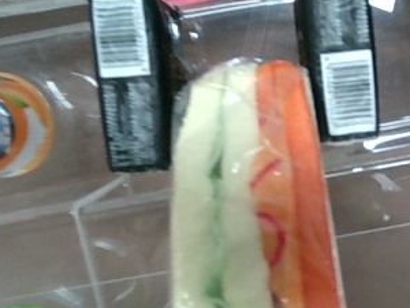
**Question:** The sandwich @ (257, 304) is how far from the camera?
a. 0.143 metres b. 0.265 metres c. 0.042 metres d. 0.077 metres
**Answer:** a

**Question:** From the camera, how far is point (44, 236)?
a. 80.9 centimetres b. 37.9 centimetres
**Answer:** b

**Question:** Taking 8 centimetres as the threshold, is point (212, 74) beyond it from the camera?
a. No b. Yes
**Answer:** b

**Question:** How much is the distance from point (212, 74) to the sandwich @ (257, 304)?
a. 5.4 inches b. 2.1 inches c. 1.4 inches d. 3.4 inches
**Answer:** d

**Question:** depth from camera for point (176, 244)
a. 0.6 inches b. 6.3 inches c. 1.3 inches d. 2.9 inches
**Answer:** b

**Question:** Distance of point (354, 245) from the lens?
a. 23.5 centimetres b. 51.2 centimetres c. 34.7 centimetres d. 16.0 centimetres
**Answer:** c

